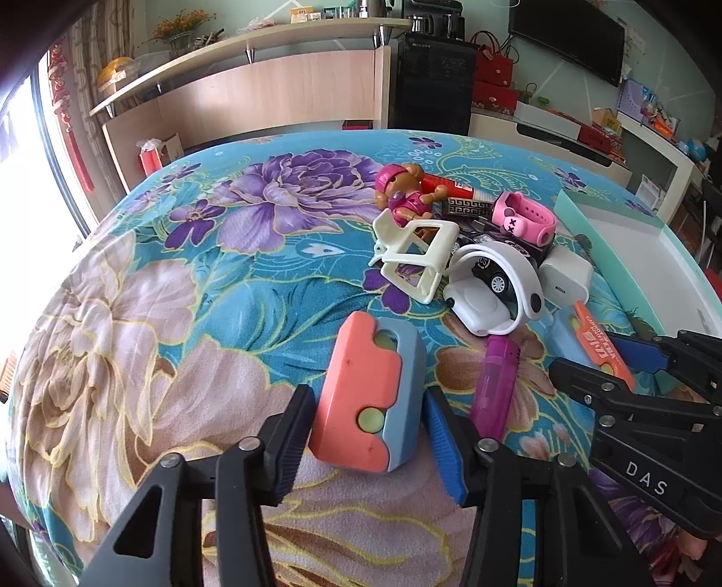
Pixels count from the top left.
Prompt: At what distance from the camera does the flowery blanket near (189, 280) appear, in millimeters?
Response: about 172 millimeters

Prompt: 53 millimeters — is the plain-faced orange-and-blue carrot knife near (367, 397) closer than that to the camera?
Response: no

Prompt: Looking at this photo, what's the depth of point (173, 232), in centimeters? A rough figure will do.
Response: about 21 centimeters

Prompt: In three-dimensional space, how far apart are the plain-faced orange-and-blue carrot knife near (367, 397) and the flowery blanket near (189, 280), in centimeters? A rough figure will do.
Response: about 16 centimeters

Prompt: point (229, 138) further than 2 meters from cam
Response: no

